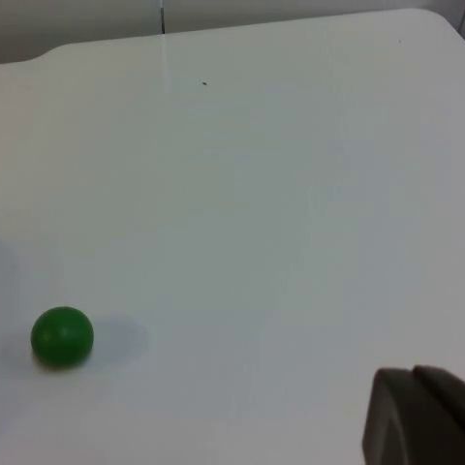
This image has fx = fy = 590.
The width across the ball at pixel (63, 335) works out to two inches.
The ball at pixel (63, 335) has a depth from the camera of seventeen inches.
